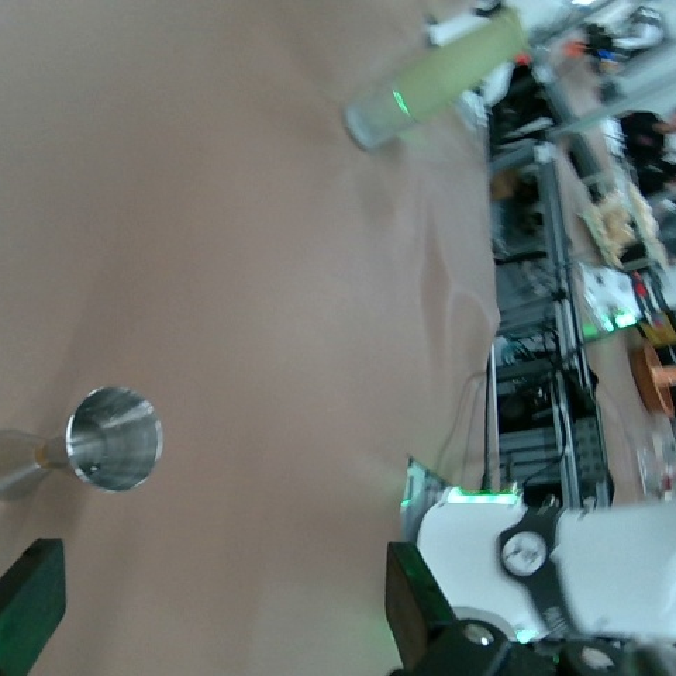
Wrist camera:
Operator: Operator question: is the small silvery metal jigger at pixel (x=96, y=442) on the right of the gripper?
Robot: no
Operator: From the fingertips, how far forward (along the gripper axis) is the small silvery metal jigger at pixel (x=96, y=442)? I need it in inches. Digits only.
Robot: 3.9
Operator: How much higher or lower than the tool line is the small silvery metal jigger at pixel (x=96, y=442), as seen by the wrist camera? I need it in inches.
Robot: up: 0.2
